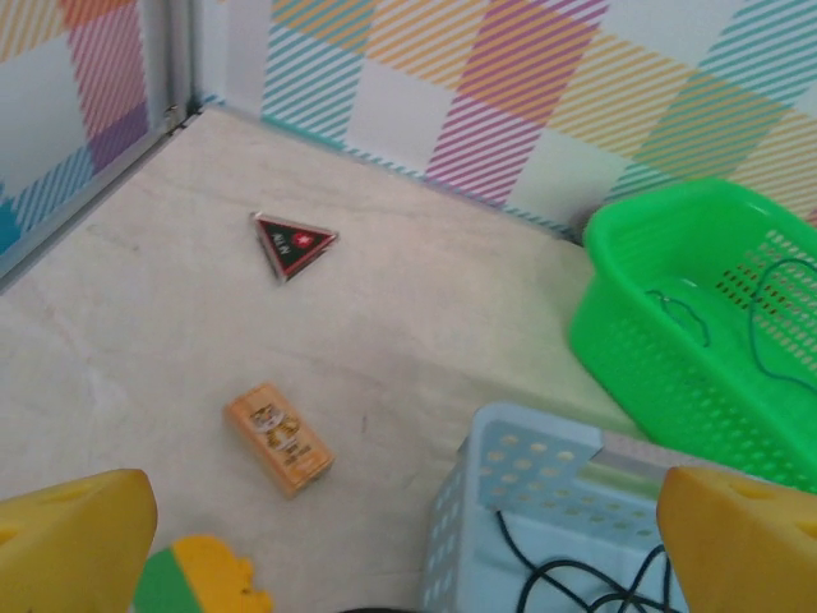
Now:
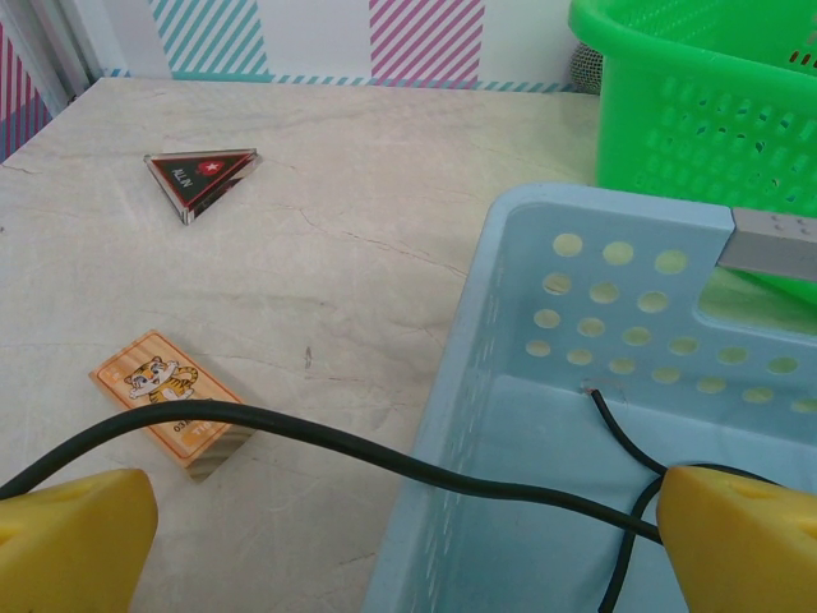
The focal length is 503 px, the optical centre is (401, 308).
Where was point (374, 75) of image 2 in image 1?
[427, 173]
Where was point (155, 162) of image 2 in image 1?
[260, 222]
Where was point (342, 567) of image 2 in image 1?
[376, 576]
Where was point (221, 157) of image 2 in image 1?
[312, 233]
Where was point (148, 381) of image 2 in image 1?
[266, 422]
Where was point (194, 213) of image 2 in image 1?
[287, 277]
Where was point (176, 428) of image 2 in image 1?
[285, 463]
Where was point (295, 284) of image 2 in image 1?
[358, 361]
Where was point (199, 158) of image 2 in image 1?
[295, 229]
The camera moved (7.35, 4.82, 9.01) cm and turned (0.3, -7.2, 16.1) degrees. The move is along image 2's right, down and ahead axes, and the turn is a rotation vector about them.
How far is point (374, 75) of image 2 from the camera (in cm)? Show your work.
In image 1: (427, 173)
Lens distortion: small
With the camera's turn undone = (427, 173) rotated by (-0.3, 7.2, -16.1) degrees = (451, 164)
Disparity in y = 164 − 75 = 89 px
Pixels from centre = 164 − 308 = -144 px
Depth = (focal length × move down − pixels from centre × move ahead) ÷ disparity = (503 × 4.82 − (-144) × 9.01) ÷ 89 = (2424.46 − (-1297.44)) ÷ 89 = 3721.9 ÷ 89 = 41.8 cm
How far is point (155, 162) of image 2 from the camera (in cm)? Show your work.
In image 1: (260, 222)
Lens distortion: small
With the camera's turn undone = (260, 222) rotated by (-0.3, 7.2, -16.1) degrees = (308, 260)
Disparity in x = 308 − 155 = 153 px
Pixels from centre = 308 − 401 = -93 px
Depth = (focal length × move right − pixels from centre × move ahead) ÷ disparity = (503 × 7.35 − (-93) × 9.01) ÷ 153 = (3697.05 − (-837.93)) ÷ 153 = 4534.98 ÷ 153 = 29.6 cm
